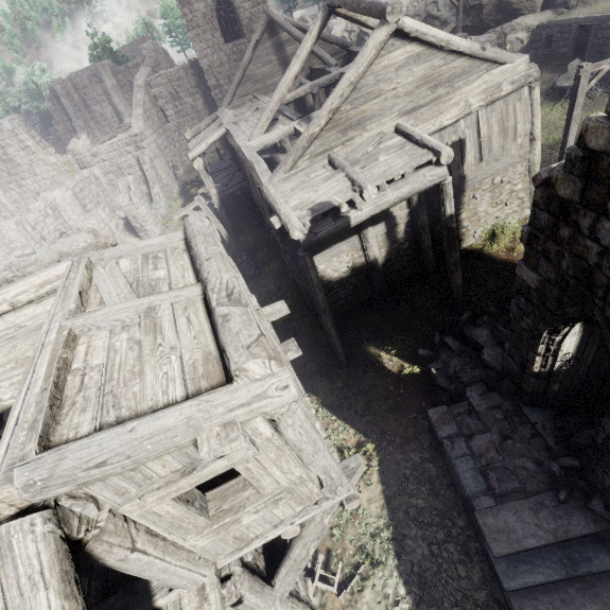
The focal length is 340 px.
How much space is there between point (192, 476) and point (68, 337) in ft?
7.96

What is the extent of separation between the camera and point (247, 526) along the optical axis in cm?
453

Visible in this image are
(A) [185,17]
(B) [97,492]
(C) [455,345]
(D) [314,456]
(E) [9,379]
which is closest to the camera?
(B) [97,492]

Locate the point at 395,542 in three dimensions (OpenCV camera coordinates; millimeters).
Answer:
(2279, 6012, 8383)

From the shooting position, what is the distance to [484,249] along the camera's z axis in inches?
527

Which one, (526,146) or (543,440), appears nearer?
(543,440)

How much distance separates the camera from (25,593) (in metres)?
2.42

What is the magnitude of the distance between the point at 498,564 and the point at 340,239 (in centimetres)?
963

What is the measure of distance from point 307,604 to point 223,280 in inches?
314

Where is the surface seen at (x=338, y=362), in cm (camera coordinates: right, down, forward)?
(122, 206, 1208)

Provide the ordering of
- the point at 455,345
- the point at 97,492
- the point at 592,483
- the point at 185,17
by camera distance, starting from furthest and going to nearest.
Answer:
the point at 185,17, the point at 455,345, the point at 592,483, the point at 97,492

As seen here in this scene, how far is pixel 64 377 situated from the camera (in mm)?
3818

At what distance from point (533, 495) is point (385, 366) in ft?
17.8

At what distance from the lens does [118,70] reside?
3142 centimetres

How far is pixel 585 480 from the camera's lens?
22.9 ft

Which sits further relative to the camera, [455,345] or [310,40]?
[310,40]

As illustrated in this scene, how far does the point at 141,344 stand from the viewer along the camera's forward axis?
427cm

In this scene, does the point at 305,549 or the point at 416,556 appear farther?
the point at 416,556

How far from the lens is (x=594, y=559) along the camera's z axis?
20.9 feet

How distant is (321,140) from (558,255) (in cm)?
706

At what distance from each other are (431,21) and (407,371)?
34.4 m

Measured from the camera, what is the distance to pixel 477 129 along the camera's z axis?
11.4 meters

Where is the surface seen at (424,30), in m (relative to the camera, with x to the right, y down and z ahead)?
(3.16, -7.23, 9.11)
